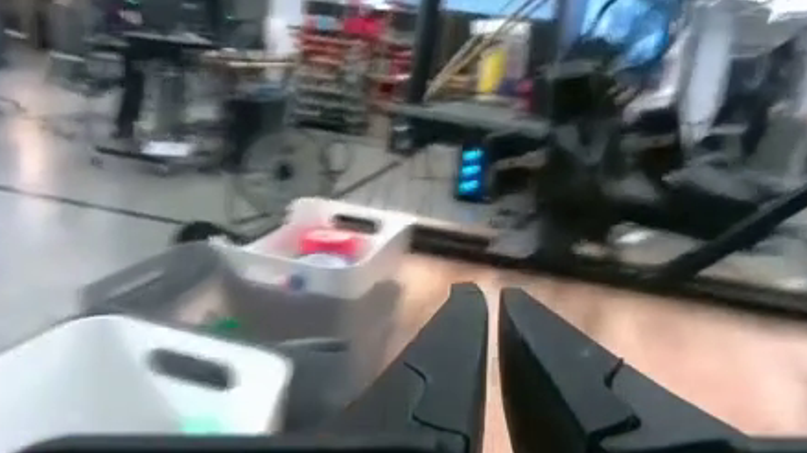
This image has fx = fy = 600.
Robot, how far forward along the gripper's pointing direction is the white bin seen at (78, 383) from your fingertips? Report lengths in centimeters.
~21.9 cm
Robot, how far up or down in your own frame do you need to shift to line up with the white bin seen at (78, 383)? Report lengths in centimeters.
17.9 cm down
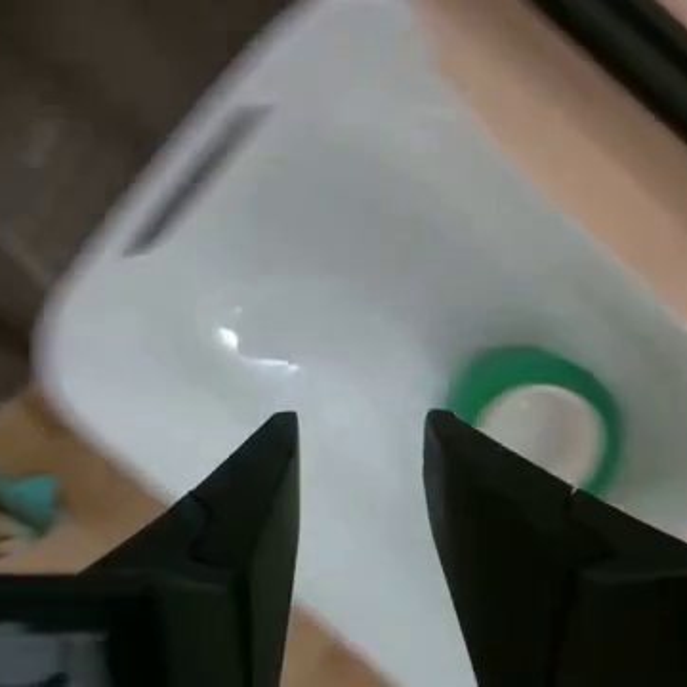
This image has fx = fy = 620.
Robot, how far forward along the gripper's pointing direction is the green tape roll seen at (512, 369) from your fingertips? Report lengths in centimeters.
~13.2 cm
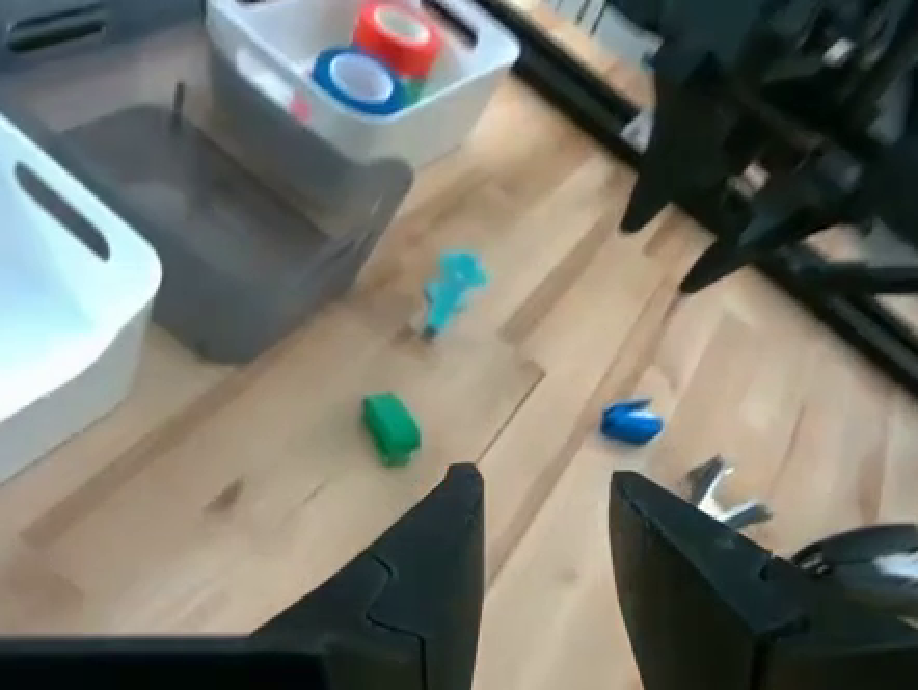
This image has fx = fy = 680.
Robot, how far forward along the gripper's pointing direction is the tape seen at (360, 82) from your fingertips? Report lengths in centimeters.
~39.7 cm
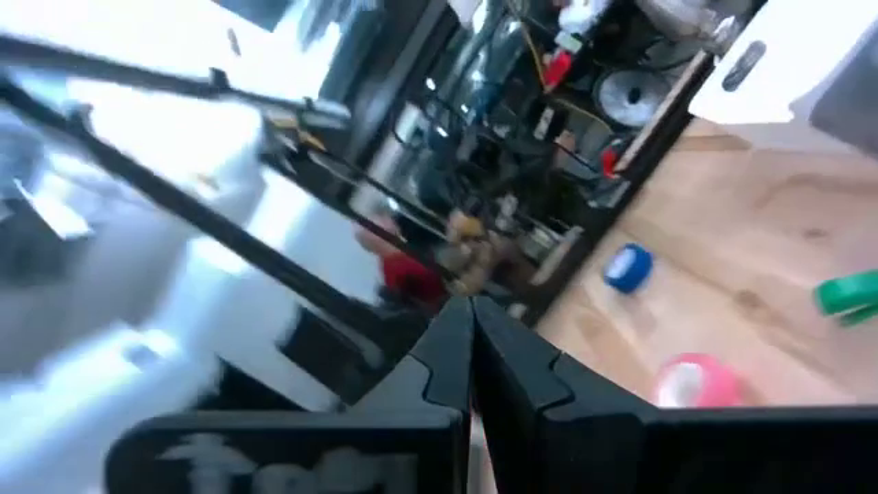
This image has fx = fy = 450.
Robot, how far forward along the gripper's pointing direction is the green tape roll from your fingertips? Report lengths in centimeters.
~14.4 cm
